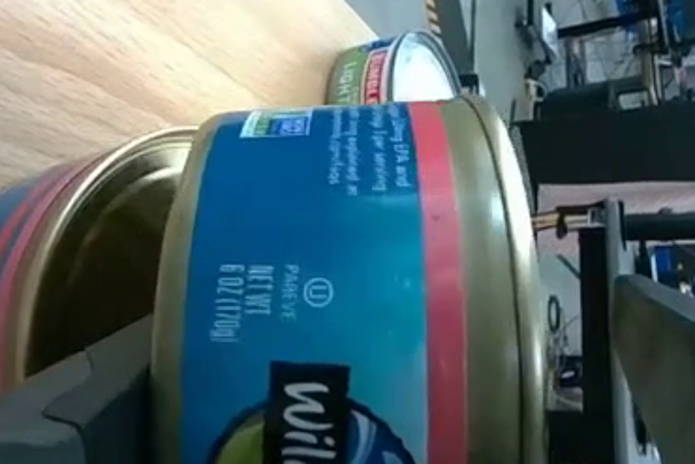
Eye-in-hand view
How far away from the viewer does the green-labelled tin at 399,68 sit? Tell me briefly. Approximately 10.0 inches.
vertical gripper-frame offset to the green-labelled tin at 399,68? Answer in a sentence. Offset is 0.7 inches up.
